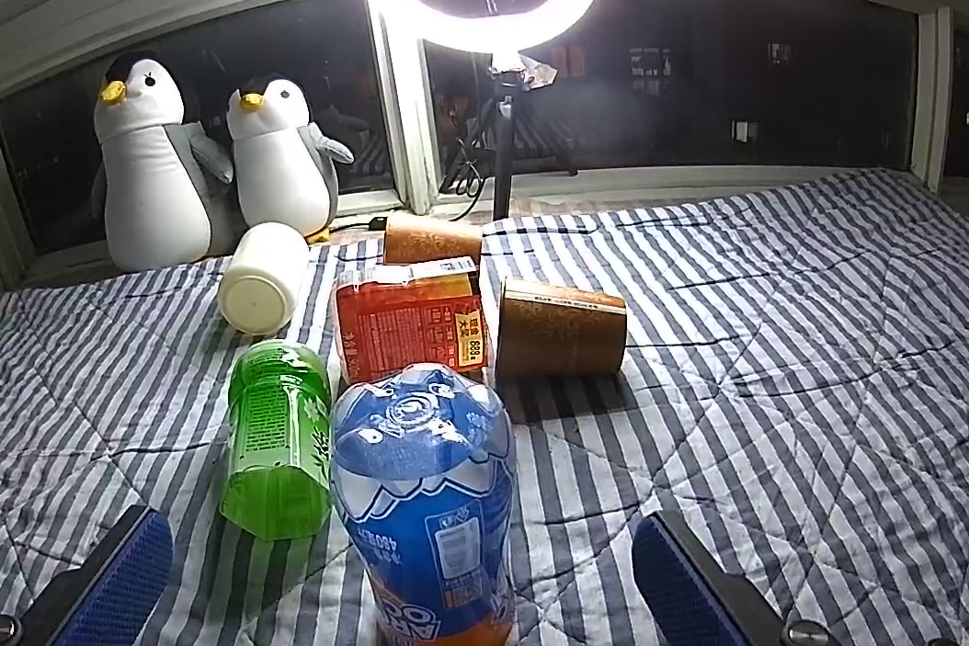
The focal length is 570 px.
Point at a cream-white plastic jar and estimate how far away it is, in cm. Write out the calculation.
Pixel: (263, 287)
Edges: (229, 265), (301, 295)
Apparent size = √((301 − 229)² + (295 − 265)²) = 78 px
True size ≈ 7.0 cm
Depth = focal length × true size ÷ apparent size = 570 × 7.0 ÷ 78 = 51.2 cm
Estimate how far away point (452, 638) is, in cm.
21.6
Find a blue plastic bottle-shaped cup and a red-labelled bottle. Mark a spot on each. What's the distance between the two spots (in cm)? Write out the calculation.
Blue plastic bottle-shaped cup: at (424, 520), depth ≈ 17.3 cm
Red-labelled bottle: at (407, 327), depth ≈ 36.8 cm
Difference across the image ≈ 6.7 cm
Depth difference = 36.8 − 17.3 = 19.5 cm
Straight-line distance = √(difference across the image² + depth difference²) = √(6.7² + 19.5²) = 20.6 cm
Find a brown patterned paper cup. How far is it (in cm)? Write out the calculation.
Pixel: (560, 327)
Edges: (559, 376), (565, 288)
Apparent size = √((565 − 559)² + (376 − 288)²) = 88 px
True size ≈ 5.9 cm
Depth = focal length × true size ÷ apparent size = 570 × 5.9 ÷ 88 = 38.2 cm
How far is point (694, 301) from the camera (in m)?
0.448
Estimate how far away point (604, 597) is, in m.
0.244
